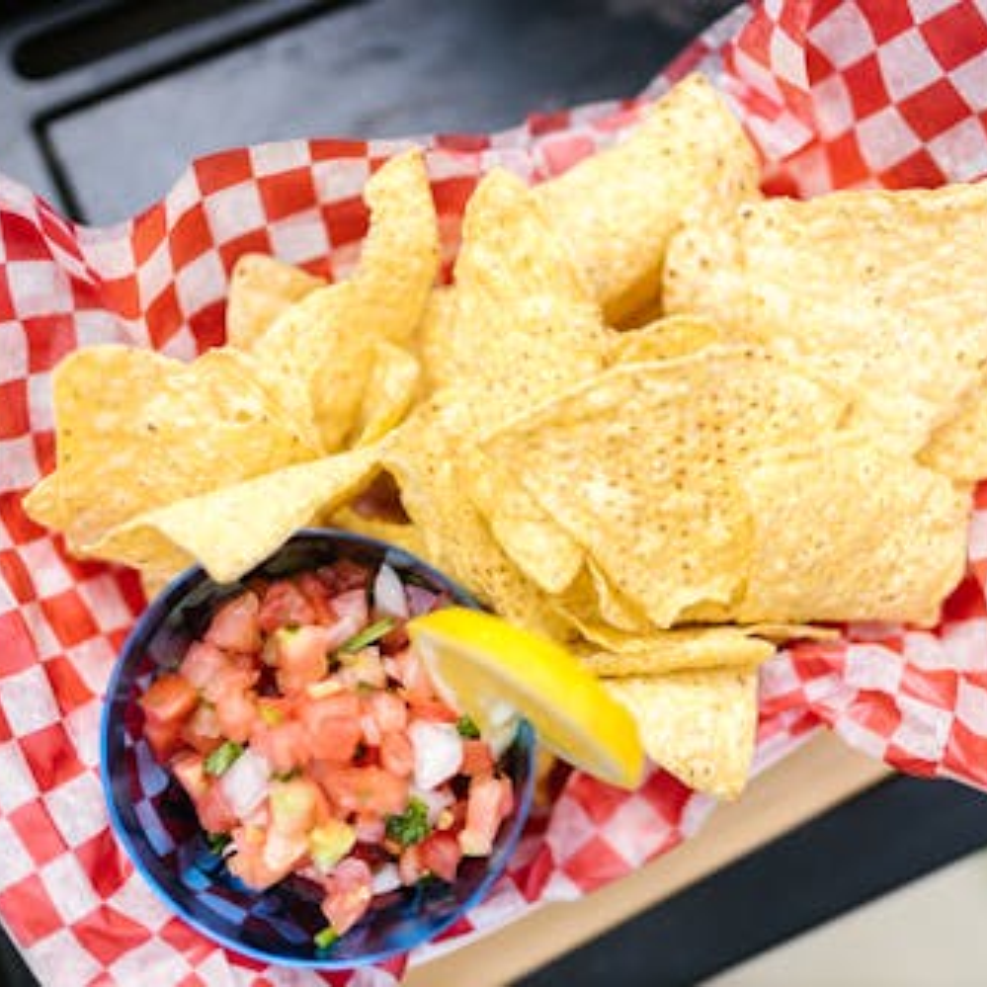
The span of the lemon wedge at pixel (529,689) along its longest direction is 5.0 centimeters.
The bowl of salsa at pixel (306,760) sits 47.4 centimeters from the camera.
The real width of the blue bowl at pixel (185,837) is roughly 8.8 centimeters.
From the image, the width of the bowl of salsa at pixel (306,760) is estimated at 9.0 centimeters.
Judging by eye, the nacho chip at pixel (866,294) is 50.0 centimeters from the camera.
The lemon wedge at pixel (529,689) has a depth from the camera of 43.5 centimeters.
